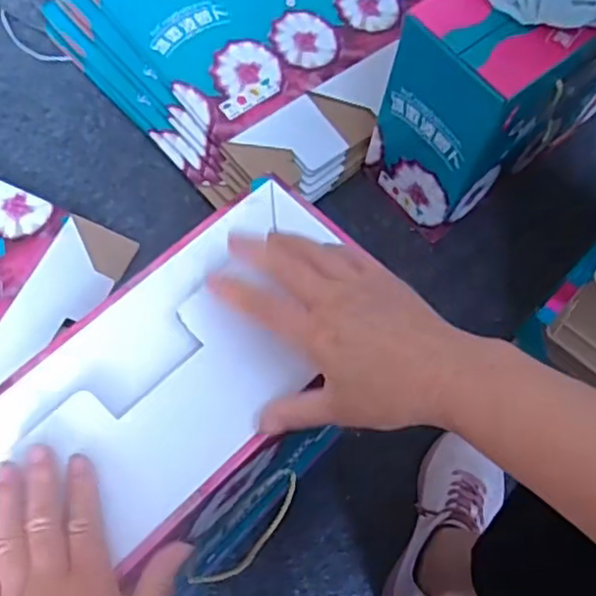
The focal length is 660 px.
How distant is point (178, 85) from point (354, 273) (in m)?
0.630

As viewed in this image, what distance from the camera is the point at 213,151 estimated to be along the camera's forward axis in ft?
2.997

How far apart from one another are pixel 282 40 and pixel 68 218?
38.8 cm

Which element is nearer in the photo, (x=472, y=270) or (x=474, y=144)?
(x=474, y=144)

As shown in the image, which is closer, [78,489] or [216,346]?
[78,489]

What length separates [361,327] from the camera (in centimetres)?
35.5

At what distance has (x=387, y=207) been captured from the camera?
3.105 ft

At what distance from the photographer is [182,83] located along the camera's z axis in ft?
3.054

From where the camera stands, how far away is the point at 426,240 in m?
0.930

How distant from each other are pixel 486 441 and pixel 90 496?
215 mm

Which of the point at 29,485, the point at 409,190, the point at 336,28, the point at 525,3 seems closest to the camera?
the point at 29,485

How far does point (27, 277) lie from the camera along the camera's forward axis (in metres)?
0.824

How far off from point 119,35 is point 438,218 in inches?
19.58

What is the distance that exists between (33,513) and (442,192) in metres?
0.642

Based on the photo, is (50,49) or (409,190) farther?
(50,49)

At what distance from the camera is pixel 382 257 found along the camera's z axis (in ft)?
3.031

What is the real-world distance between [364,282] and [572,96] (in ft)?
2.043

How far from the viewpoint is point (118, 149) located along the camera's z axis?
37.23 inches

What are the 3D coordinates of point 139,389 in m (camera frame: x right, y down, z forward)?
(-0.099, 0.058, 0.407)

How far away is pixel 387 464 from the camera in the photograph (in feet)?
2.479

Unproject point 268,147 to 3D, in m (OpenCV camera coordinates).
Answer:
(-0.041, -0.195, 0.917)

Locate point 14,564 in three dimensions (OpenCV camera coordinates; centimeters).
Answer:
(-15.1, 14.1, 33.1)

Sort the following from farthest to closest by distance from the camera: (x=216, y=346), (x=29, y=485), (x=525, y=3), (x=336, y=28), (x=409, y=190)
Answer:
(x=336, y=28) → (x=409, y=190) → (x=525, y=3) → (x=216, y=346) → (x=29, y=485)
